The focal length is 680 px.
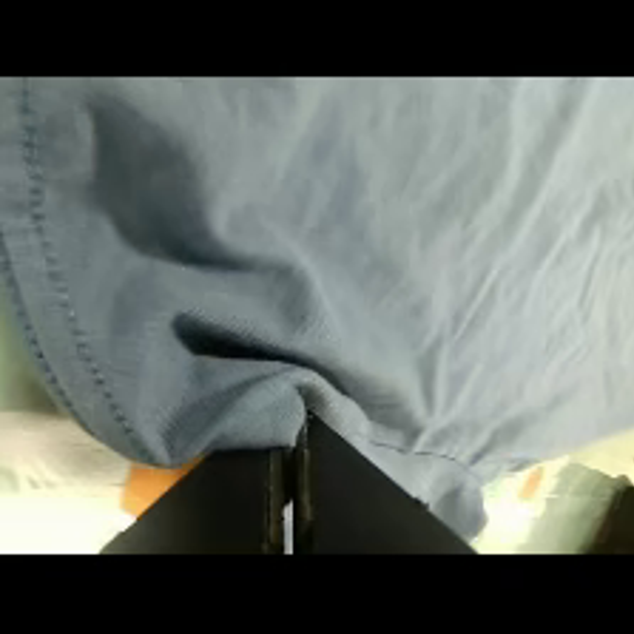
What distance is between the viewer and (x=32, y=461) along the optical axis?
0.15m

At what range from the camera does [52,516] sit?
0.16m

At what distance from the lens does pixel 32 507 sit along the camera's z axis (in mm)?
154

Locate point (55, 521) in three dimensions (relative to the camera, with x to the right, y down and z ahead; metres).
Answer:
(-0.062, 0.049, 0.160)

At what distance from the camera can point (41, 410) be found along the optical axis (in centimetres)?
14.4

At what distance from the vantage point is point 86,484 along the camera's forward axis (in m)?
0.16

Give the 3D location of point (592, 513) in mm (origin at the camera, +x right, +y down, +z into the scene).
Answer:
(231, 165, 578)

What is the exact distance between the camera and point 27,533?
0.511ft

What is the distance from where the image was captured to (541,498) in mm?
455

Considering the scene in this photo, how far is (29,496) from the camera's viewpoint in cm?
15.3

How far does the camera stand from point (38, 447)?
14.8 cm
